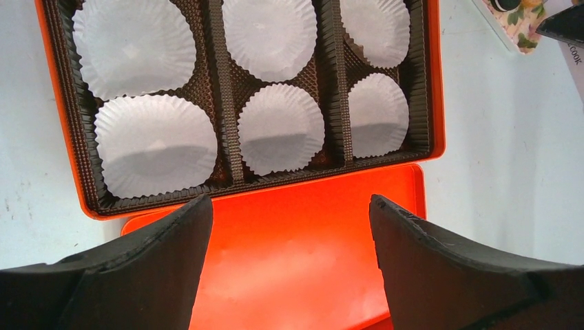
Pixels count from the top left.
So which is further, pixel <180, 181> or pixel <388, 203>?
pixel <180, 181>
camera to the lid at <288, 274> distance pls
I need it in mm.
312 mm
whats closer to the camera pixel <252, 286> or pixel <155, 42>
pixel <155, 42>
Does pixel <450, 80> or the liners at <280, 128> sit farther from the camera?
pixel <450, 80>
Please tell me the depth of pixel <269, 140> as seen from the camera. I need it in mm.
286 mm
